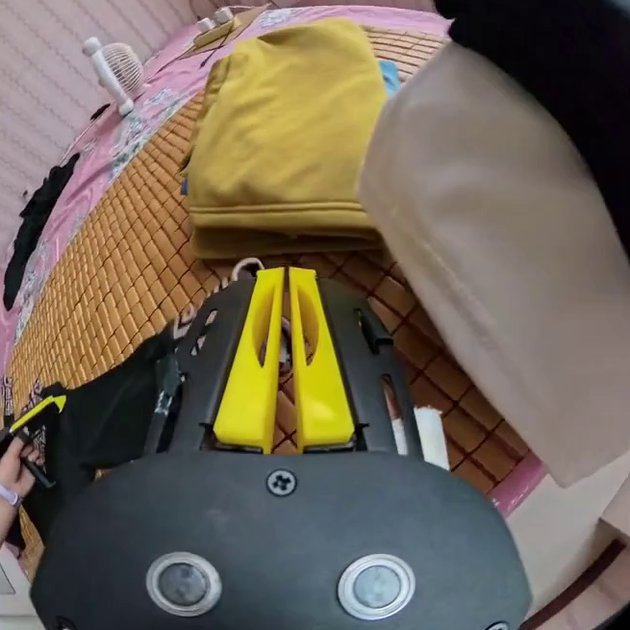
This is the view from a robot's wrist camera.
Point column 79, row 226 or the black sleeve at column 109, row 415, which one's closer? black sleeve at column 109, row 415
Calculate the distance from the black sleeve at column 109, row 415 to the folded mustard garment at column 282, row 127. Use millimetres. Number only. 421
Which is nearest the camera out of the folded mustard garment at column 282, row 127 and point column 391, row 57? folded mustard garment at column 282, row 127
